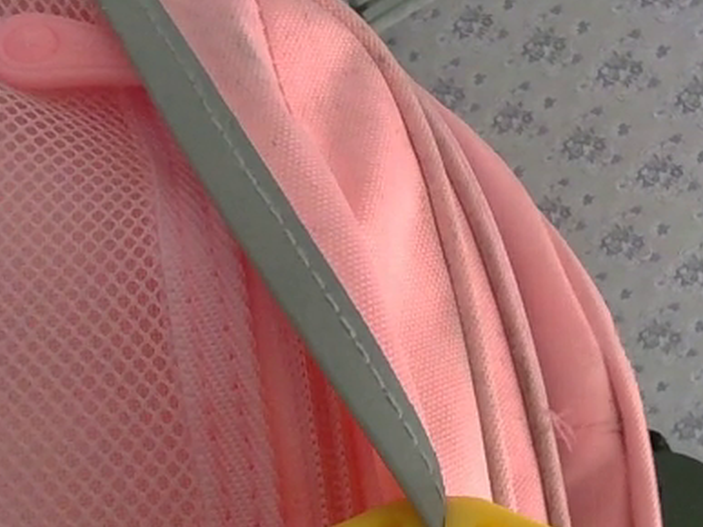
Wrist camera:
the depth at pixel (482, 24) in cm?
79.0 centimetres
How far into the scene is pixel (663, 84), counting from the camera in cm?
70.4 centimetres
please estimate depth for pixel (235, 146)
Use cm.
9.9 centimetres
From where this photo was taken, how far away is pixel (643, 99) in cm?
71.8 centimetres
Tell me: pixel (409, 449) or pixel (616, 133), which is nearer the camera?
pixel (409, 449)
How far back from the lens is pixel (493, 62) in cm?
79.4 centimetres
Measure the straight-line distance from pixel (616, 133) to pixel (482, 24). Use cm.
19.4 centimetres
